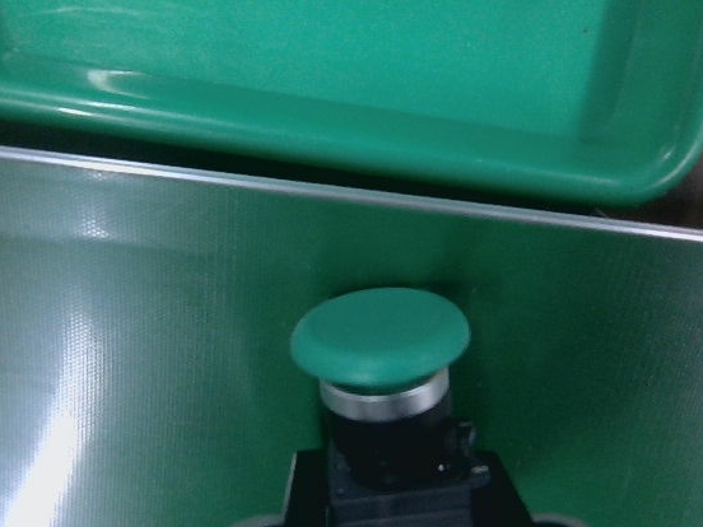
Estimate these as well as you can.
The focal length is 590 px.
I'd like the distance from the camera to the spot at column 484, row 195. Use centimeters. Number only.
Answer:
18.8
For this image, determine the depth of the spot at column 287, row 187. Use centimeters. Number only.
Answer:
14.1
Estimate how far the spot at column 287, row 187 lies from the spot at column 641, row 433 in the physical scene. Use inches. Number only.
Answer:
4.4
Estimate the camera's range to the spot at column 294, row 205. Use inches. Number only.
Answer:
5.5
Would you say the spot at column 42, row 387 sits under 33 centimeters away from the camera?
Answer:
Yes
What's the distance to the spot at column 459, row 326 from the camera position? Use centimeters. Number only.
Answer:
13.1
